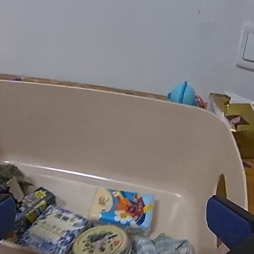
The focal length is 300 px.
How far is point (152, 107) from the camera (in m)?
0.319
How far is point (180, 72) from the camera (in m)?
0.574
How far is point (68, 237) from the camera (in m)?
0.271
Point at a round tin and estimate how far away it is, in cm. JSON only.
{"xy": [102, 242], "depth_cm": 26.3}
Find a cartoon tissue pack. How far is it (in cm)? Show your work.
Pixel: (124, 205)
Endpoints: (92, 200), (152, 215)
Size in pixels = √((152 − 92)² + (215 − 200)²) = 62 px
Physical size ≈ 6.6 cm
Distance from the camera = focal length × physical size ÷ size in pixels = 300 × 6.6 ÷ 62 = 31.9 cm
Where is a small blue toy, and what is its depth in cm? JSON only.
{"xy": [181, 90], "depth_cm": 48.4}
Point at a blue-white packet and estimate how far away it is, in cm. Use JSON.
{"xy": [53, 225], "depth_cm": 28.0}
